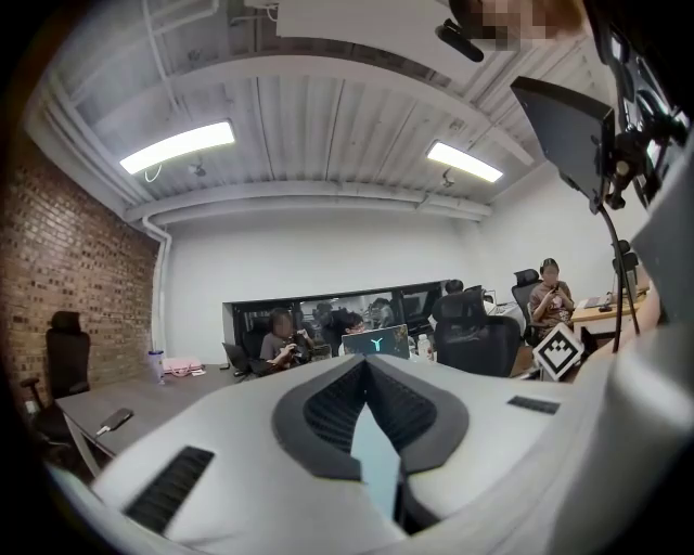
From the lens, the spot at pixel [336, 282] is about 2.20 m away.
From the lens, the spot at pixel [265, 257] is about 2.02 m away.
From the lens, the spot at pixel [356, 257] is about 2.32 m away.
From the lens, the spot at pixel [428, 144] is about 1.59 m away.
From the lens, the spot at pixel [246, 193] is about 1.46 m away.
